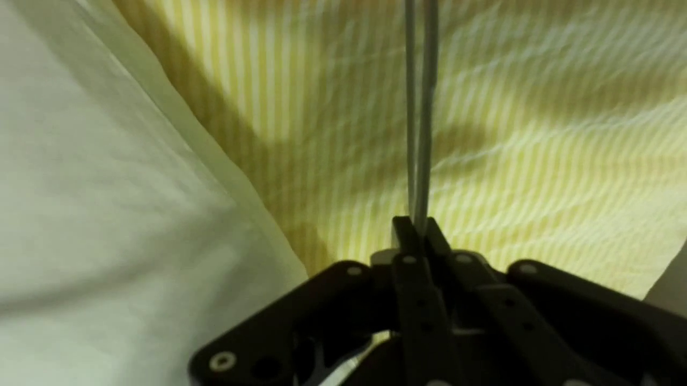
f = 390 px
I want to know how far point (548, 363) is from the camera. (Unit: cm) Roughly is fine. About 7 centimetres
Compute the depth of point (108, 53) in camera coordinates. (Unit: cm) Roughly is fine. About 13 centimetres
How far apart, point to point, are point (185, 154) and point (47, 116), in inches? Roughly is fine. About 2 inches
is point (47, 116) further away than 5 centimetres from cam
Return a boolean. True
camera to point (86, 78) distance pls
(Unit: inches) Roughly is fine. About 5 inches
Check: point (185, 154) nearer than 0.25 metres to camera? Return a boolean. True
